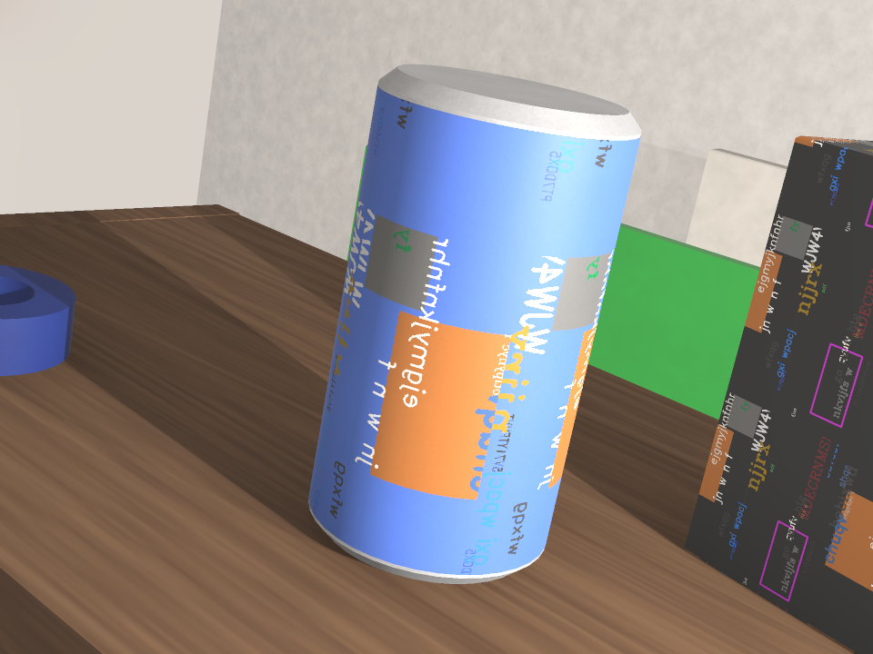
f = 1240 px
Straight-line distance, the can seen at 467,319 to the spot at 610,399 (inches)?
About 7.7 in
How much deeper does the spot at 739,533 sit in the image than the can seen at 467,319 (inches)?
About 2.1 in
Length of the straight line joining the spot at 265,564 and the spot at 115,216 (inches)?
About 12.8 in
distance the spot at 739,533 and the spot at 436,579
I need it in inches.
About 3.5 in
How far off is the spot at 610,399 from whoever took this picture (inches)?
About 18.6 in
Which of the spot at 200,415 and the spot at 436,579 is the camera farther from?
The spot at 200,415
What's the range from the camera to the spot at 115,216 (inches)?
About 23.3 in
